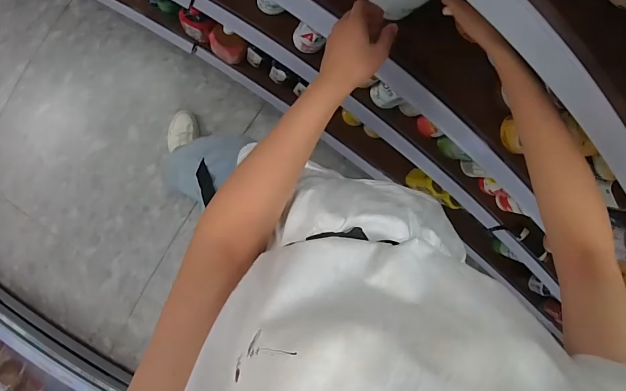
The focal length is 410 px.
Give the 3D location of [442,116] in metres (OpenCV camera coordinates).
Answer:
(0.195, -0.126, 0.604)

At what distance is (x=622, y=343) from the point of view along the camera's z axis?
0.24 metres

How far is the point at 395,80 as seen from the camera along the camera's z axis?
60.0 cm

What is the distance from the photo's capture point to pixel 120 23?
114.6 cm

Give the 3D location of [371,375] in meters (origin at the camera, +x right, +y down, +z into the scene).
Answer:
(0.033, 0.099, 0.211)

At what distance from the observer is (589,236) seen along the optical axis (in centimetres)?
30.2

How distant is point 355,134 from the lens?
44.40 inches

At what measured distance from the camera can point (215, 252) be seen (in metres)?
0.33

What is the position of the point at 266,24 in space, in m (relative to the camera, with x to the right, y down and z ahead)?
(-0.097, -0.360, 0.807)

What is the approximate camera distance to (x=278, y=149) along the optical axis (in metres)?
0.38

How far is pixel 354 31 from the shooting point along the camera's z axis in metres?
0.44

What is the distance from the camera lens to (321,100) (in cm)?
42.3
